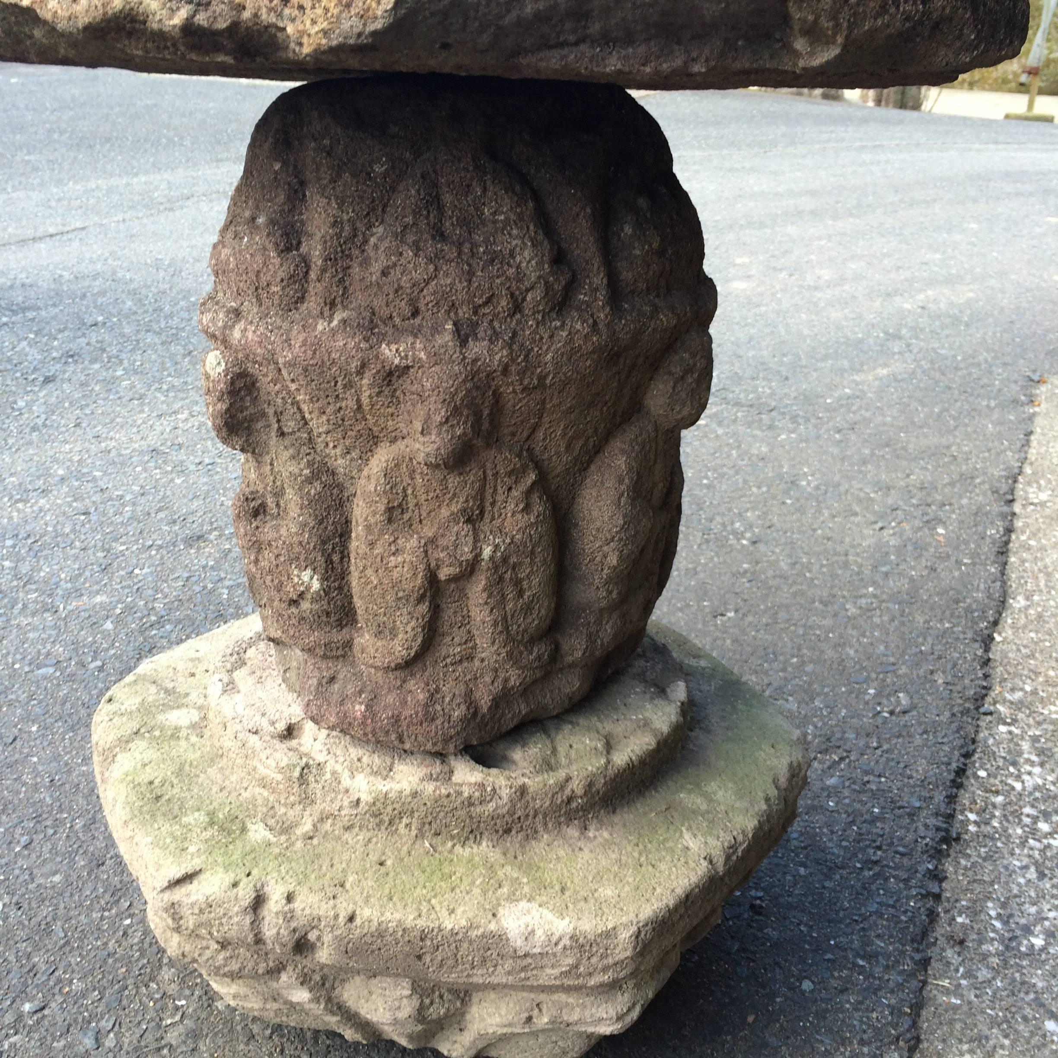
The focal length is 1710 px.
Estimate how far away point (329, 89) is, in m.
1.00
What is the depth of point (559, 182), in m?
1.00
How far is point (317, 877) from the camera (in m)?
1.06
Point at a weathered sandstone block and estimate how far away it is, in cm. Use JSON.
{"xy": [455, 393], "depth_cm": 98.7}
